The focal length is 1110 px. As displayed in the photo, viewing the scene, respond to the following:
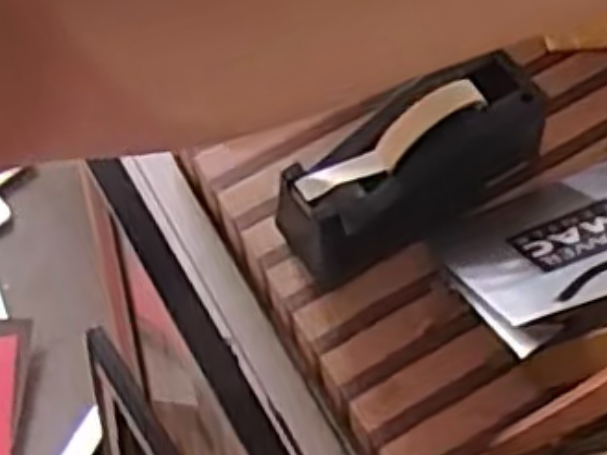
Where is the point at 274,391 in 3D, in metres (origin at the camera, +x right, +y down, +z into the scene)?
(-0.023, 0.132, 0.891)

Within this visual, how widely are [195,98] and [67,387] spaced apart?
1.39 m

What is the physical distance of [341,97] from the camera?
0.30 m

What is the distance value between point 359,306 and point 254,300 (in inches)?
5.38

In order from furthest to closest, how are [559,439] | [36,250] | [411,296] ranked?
[36,250] > [411,296] > [559,439]

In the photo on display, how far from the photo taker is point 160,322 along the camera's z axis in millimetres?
1614

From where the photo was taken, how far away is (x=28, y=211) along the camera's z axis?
5.790 feet

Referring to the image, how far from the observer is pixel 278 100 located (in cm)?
30.6

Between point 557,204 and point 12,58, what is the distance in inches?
23.36

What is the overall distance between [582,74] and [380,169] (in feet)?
0.77

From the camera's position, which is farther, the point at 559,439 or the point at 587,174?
the point at 587,174

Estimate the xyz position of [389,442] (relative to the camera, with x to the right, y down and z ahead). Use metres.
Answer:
(0.060, 0.151, 0.776)

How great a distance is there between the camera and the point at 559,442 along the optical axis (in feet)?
2.41

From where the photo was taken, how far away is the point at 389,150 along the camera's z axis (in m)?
0.79

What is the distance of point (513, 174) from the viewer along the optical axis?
0.86m

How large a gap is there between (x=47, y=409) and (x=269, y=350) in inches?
31.25

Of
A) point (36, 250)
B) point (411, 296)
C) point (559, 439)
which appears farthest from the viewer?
point (36, 250)

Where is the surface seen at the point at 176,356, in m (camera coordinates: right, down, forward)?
(-0.178, 0.181, 1.561)

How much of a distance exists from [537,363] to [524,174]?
0.15 metres

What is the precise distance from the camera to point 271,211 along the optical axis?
2.871 feet

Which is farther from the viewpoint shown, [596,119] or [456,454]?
[596,119]

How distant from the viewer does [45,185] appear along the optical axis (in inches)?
69.33

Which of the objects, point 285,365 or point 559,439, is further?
point 285,365
